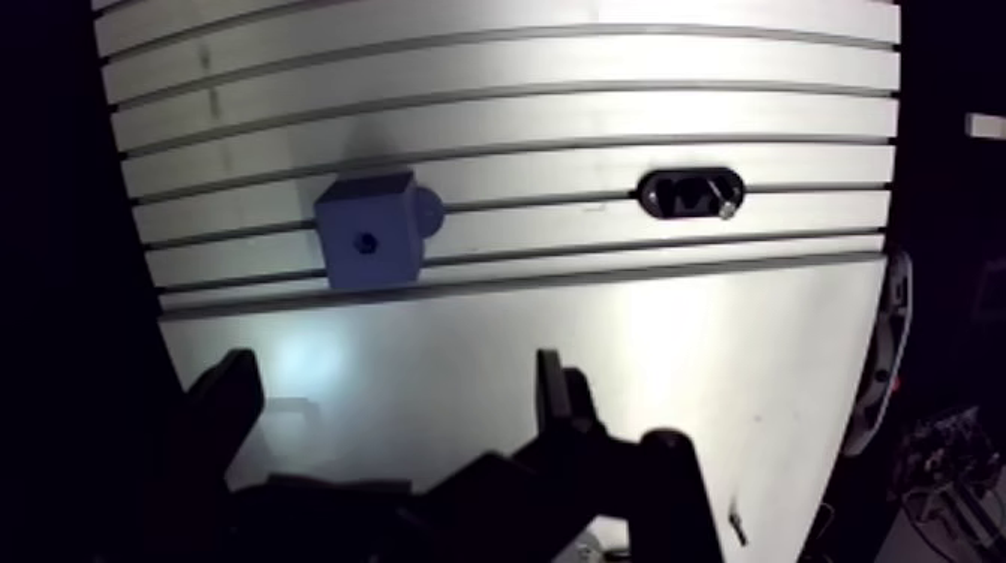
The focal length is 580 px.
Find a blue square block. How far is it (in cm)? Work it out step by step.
Pixel: (364, 210)
Edge pixels: (321, 238), (417, 226)
Size in the image = sqrt((417 - 321)^2 + (238 - 226)^2) = 97 px
Actual size: about 7.9 cm
Depth = focal length * actual size / size in the image = 580 * 7.9 / 97 = 47.2 cm
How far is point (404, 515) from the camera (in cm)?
9.1
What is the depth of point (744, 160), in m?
0.49
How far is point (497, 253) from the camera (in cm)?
53.6
